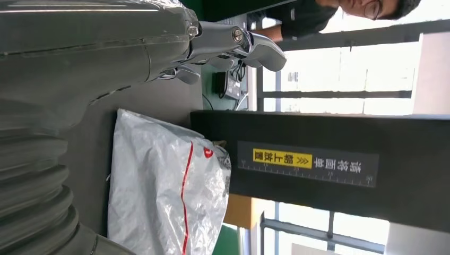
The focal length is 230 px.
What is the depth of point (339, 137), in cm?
32.1
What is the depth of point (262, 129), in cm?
36.7
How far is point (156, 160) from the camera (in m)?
0.278
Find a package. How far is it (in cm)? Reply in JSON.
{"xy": [171, 172], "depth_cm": 29.0}
